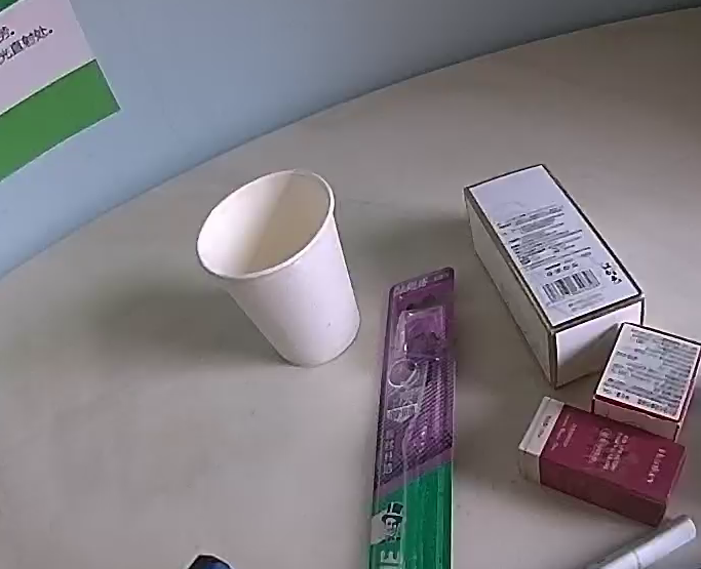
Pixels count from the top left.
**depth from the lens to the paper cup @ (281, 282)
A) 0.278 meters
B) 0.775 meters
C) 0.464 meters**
A

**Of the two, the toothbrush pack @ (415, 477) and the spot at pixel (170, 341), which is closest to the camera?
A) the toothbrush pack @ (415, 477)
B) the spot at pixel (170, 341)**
A

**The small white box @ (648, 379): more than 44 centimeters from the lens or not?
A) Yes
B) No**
B

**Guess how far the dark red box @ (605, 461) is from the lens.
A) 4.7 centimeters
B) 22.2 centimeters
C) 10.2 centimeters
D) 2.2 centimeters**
B

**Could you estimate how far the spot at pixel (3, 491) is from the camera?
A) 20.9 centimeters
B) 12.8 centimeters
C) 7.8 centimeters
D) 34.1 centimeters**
D

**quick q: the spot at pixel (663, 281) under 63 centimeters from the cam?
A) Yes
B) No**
A

